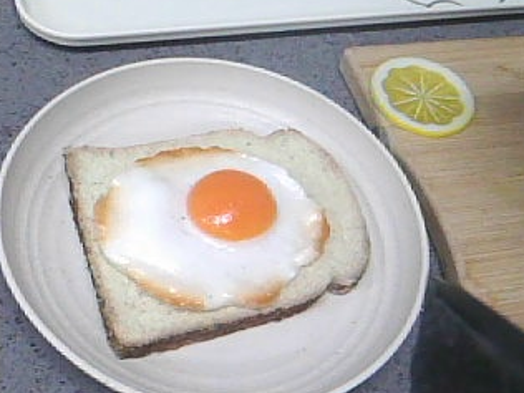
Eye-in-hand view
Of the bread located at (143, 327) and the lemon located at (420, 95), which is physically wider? bread
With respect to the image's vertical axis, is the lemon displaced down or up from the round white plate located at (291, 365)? up
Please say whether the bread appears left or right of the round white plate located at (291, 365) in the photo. left
